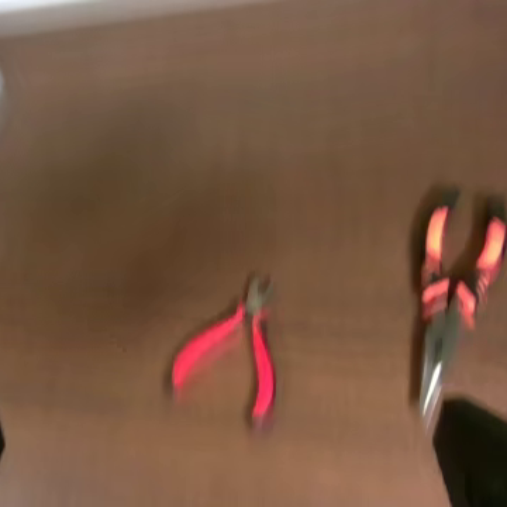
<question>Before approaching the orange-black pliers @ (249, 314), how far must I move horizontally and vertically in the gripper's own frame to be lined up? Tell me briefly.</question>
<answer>The gripper should go 2.6 centimetres right and 11.4 centimetres down.</answer>
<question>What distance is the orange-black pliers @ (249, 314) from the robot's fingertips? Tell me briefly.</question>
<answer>The orange-black pliers @ (249, 314) sits 25.0 centimetres from the gripper's fingertips.</answer>
